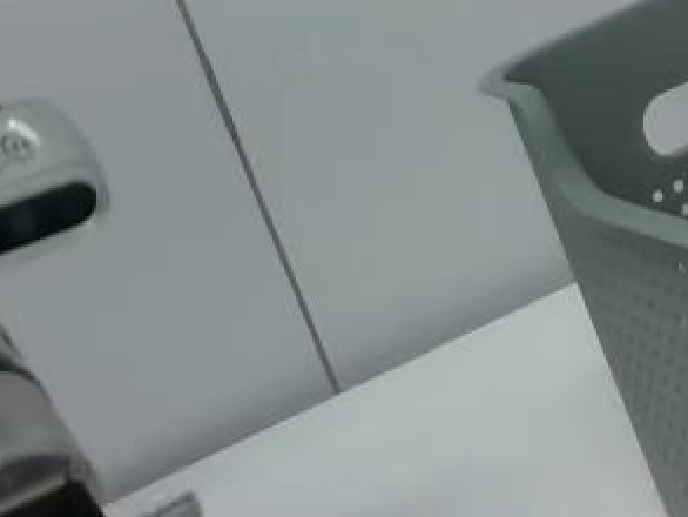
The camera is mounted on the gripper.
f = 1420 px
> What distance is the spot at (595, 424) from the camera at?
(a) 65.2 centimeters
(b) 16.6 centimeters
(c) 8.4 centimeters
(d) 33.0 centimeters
a
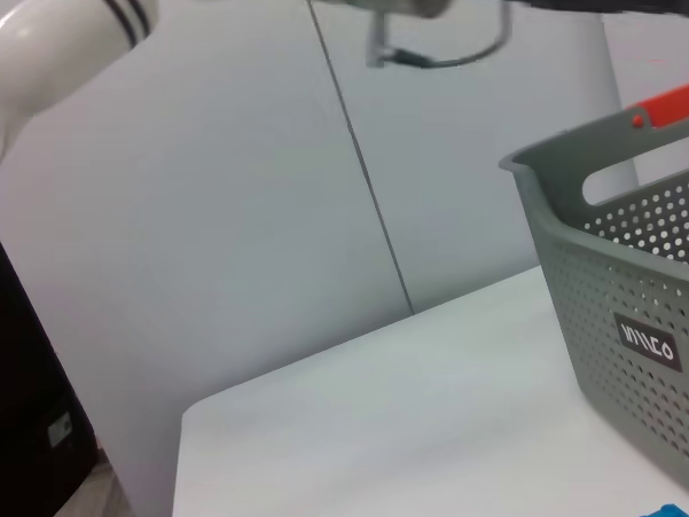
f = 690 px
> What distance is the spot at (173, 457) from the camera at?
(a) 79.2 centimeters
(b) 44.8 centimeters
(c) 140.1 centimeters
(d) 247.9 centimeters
a
